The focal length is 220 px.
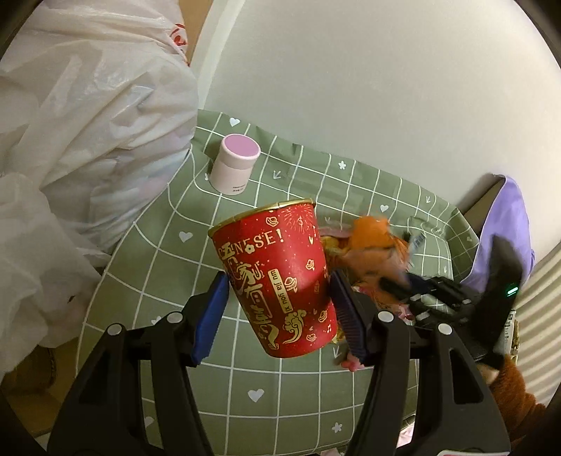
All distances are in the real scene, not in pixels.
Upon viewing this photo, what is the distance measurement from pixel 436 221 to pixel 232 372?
1.494ft

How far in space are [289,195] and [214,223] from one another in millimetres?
131

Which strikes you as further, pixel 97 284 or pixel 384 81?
pixel 384 81

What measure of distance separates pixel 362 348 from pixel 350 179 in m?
0.31

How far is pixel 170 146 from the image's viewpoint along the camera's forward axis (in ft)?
0.49

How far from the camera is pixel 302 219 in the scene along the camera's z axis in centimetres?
11.2

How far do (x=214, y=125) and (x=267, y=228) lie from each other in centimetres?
22.7

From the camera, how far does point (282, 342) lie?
0.345ft

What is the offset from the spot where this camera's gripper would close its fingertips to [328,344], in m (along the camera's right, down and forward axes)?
(0.057, 0.103, 0.084)

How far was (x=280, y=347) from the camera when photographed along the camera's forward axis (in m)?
0.11

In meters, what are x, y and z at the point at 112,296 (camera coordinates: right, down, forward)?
(-0.142, 0.061, 0.136)

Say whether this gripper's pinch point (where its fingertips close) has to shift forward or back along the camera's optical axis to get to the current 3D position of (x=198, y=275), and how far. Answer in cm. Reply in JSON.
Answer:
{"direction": "forward", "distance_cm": 7.2}

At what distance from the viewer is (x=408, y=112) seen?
0.26 meters

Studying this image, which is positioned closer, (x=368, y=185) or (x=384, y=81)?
(x=384, y=81)

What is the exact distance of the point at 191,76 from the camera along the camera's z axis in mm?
125

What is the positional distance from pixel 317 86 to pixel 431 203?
11.90 inches

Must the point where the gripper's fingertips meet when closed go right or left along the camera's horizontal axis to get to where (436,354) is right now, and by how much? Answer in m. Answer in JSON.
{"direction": "right", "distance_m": 0.056}

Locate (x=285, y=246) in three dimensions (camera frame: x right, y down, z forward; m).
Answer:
(0.004, 0.011, 0.105)

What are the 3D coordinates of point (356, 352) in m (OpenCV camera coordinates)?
(0.031, 0.051, 0.071)

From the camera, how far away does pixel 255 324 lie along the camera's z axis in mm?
113

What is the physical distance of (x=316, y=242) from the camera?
0.387 ft

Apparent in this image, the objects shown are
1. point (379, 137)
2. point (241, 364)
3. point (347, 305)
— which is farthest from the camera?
point (379, 137)

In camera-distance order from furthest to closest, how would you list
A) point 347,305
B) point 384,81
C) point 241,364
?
point 384,81 > point 241,364 > point 347,305

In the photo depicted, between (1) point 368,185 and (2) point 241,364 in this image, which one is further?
(1) point 368,185

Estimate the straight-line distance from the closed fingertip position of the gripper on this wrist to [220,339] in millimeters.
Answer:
100

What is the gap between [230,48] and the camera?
0.21 meters

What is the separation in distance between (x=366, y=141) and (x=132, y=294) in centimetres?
37.0
